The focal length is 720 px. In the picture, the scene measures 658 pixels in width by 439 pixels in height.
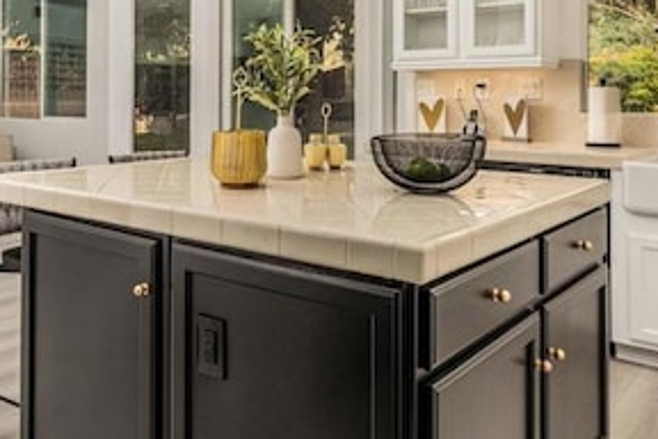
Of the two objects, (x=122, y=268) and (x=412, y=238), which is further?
(x=122, y=268)

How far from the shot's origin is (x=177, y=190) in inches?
71.8

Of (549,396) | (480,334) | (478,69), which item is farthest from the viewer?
(478,69)

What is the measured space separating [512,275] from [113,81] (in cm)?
533

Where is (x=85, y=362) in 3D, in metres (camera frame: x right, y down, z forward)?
(-0.63, 0.36, 1.83)

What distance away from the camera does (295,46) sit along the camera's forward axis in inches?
78.8

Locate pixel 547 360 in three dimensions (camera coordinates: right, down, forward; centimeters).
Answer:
(50, 32, 184)

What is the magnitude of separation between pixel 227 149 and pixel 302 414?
72cm

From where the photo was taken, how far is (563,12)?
4010 mm

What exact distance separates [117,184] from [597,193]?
1.35 m

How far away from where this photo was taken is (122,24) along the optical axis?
6.20m

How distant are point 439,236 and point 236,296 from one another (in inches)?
17.6

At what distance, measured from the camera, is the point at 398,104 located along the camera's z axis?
4.73 m

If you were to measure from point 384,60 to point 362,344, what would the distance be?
157 inches

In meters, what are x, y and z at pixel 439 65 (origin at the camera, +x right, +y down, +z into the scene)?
(0.61, -0.88, 4.12)

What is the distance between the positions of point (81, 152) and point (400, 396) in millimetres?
5984

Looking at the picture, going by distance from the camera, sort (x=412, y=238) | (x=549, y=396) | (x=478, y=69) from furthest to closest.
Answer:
(x=478, y=69), (x=549, y=396), (x=412, y=238)

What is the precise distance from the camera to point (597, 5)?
3992mm

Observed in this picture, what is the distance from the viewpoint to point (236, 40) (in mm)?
6243

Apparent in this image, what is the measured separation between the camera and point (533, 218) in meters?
1.67

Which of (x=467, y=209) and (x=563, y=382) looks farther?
(x=563, y=382)

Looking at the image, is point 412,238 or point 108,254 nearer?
point 412,238

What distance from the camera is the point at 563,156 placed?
3.42 metres
